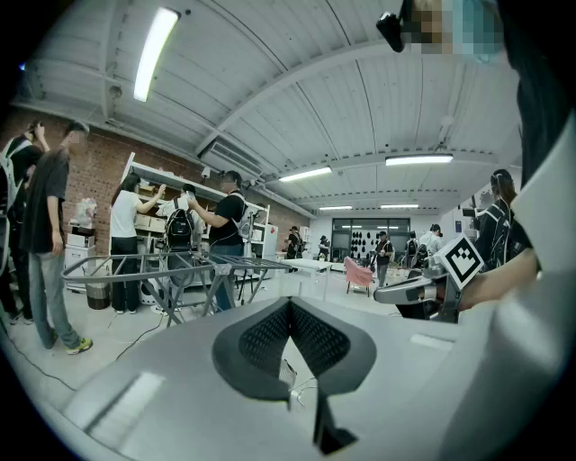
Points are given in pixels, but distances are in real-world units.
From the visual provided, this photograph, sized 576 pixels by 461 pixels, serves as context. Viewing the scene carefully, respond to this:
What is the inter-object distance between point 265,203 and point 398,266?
18.187 ft

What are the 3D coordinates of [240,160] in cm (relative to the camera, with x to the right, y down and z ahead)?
(-97.0, -144.7, 256.3)

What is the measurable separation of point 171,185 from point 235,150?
1406mm

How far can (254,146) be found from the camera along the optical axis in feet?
7.96

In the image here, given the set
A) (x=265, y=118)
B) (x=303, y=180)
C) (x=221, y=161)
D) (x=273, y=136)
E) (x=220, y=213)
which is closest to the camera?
(x=220, y=213)

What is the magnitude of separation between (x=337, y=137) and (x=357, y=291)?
3441 mm

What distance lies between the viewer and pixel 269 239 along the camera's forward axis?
3536mm

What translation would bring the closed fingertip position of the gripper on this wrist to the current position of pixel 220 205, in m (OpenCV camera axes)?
(-0.702, -0.305, 1.194)

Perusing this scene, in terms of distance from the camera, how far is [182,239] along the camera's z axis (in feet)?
4.37

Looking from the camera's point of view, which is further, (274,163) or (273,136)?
(274,163)

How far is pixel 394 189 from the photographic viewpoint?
325.5 cm

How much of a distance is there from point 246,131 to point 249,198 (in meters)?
1.91

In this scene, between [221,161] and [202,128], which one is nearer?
[202,128]

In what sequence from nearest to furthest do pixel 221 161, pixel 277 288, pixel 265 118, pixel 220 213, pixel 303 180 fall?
pixel 220 213 → pixel 265 118 → pixel 221 161 → pixel 277 288 → pixel 303 180

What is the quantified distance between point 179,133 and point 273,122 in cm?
187.9

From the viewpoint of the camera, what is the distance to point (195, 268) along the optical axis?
0.50m

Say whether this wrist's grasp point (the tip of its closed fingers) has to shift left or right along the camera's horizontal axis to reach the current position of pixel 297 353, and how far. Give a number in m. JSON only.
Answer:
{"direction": "right", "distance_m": 0.086}

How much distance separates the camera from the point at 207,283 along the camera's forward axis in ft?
7.02

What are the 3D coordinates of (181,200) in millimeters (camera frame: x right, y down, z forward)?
(-1254, -353, 1348)

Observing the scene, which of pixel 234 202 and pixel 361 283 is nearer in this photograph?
pixel 234 202

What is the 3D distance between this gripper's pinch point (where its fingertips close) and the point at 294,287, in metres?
3.27

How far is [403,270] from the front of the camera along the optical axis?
4.12m

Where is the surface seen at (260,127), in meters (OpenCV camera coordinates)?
(-0.446, -1.712, 1.920)

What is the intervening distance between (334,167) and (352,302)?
8.949 feet

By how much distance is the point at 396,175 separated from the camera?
259.8 centimetres

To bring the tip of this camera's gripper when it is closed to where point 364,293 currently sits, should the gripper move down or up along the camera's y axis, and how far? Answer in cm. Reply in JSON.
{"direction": "down", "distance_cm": 149.6}

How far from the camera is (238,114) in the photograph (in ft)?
4.83
